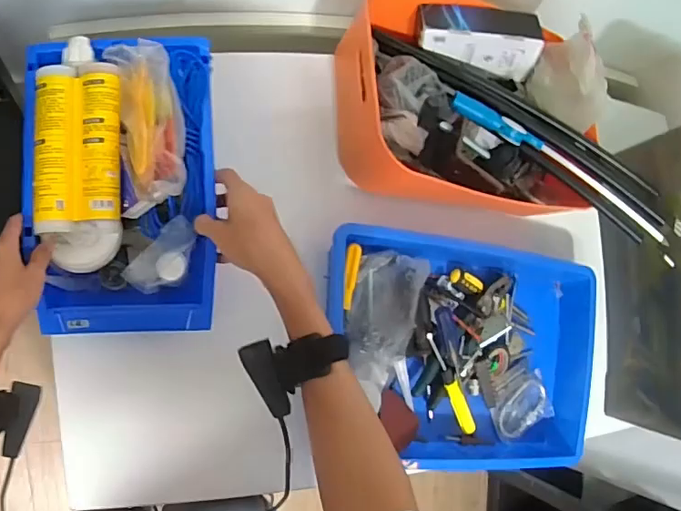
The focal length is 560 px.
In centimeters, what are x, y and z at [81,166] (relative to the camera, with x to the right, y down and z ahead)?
(-24.5, -9.4, 50.2)

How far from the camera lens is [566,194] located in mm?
818

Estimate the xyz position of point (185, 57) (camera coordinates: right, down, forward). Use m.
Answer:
(-0.147, -0.213, 0.551)

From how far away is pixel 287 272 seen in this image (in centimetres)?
47.3

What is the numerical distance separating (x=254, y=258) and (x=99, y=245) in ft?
0.608

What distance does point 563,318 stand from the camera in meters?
0.852

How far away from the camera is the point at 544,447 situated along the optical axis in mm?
829

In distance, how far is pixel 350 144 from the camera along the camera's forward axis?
71.0 cm

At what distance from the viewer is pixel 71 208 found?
19.69 inches

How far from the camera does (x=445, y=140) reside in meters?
0.682

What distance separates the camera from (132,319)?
60.4 cm

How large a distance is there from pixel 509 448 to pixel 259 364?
49.7 centimetres

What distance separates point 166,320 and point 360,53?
0.403 meters

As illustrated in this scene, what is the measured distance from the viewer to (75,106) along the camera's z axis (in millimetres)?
509

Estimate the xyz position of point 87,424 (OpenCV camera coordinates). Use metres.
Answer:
(-0.302, 0.203, 0.604)
